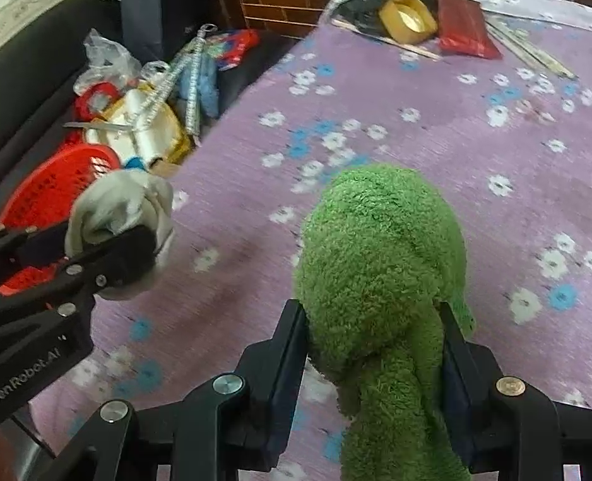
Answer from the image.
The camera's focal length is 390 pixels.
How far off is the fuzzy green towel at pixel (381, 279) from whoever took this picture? Somewhere near 9.9cm.
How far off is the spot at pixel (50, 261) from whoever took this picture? Somewhere near 17.4cm.
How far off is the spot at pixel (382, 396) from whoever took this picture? Somewhere near 9.4cm.
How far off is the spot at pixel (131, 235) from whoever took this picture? Somewhere near 16.7cm.
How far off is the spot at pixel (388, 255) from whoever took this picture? Somewhere near 10.3cm.
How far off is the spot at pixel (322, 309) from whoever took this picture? Somewhere near 10.5cm.
